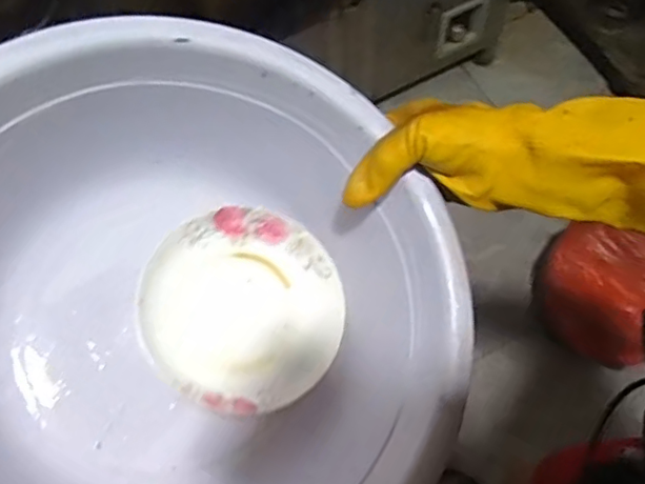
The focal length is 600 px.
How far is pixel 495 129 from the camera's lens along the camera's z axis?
0.42 metres

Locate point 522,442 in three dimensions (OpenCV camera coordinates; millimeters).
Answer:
(446, 447, 1345)

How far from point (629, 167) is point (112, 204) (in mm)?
413

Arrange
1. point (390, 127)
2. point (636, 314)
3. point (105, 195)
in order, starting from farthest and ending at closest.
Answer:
point (636, 314) > point (105, 195) > point (390, 127)

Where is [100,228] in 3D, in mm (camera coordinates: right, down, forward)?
(-198, -12, 537)

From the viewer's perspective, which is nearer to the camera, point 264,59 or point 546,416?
point 264,59

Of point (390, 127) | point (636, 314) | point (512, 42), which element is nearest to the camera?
point (390, 127)

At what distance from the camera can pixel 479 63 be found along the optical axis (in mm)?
1844

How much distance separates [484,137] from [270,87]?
0.17 m

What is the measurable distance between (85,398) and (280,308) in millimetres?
182

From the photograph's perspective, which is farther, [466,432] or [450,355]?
[466,432]

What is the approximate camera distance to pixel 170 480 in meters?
0.50

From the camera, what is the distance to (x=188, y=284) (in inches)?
21.09

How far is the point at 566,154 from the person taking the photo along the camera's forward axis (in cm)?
40.0

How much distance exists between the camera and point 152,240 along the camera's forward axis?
56.7cm

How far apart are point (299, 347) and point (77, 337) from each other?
193 mm

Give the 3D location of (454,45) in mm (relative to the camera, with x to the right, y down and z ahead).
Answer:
(368, -548, 1685)

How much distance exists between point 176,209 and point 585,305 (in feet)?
3.35

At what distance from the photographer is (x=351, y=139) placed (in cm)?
47.1

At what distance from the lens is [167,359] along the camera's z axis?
0.51 meters

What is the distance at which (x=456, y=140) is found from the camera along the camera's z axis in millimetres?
424

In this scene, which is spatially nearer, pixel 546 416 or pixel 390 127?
pixel 390 127

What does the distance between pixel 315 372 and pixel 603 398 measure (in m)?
1.05
